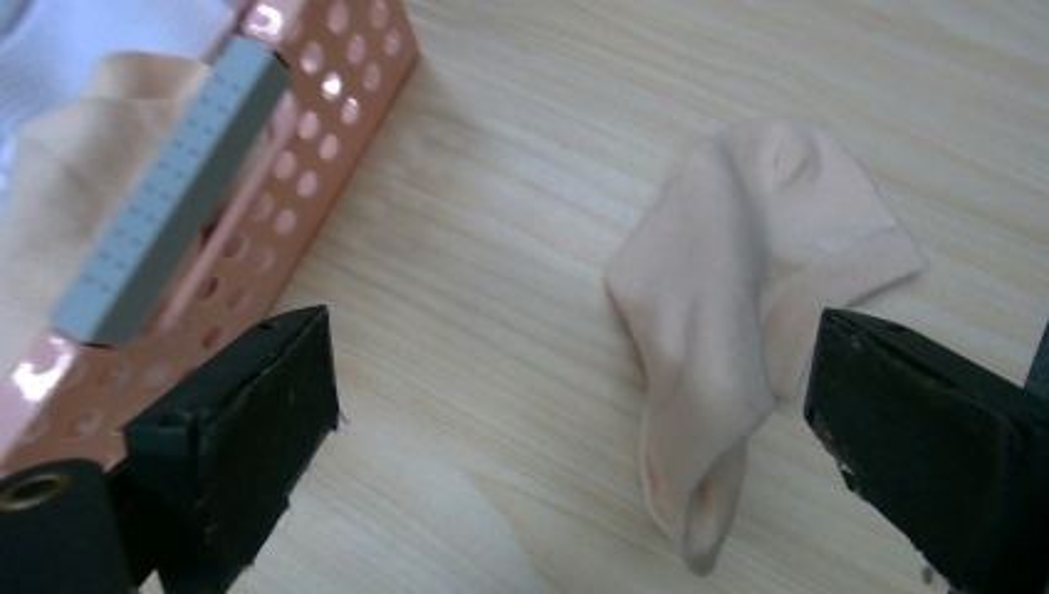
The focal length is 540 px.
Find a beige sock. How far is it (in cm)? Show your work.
Location: (770, 241)
Edge pixels: (641, 443), (843, 155)
Apparent size = √((843 - 641)² + (443 - 155)²) = 352 px
Actual size ≈ 12.3 cm
Distance from the camera = focal length · actual size / apparent size = 540 · 12.3 / 352 = 18.9 cm
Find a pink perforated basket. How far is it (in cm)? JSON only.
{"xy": [77, 387], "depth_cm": 13.2}
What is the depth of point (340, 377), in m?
0.19
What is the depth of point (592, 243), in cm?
19.3
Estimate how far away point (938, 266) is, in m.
0.18
